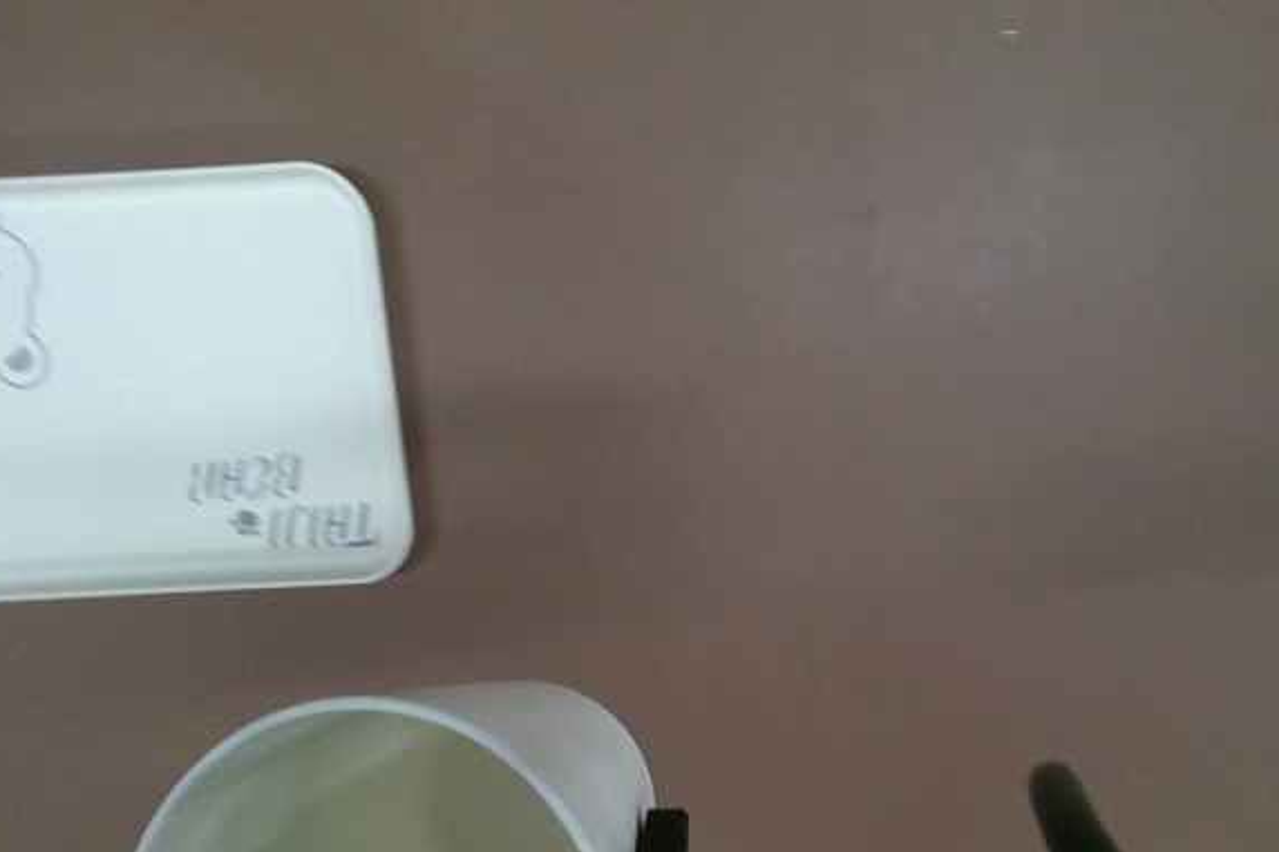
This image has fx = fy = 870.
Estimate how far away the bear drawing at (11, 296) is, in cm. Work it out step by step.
True span: about 7.9 cm
Endpoints: (11, 233), (11, 383)
Apparent span = 383 - 233 = 150 px
Depth = focal length * true span / apparent span = 870 * 7.9 / 150 = 45.8 cm
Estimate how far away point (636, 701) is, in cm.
51.2
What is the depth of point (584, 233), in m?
0.448
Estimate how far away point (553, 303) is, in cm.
45.6
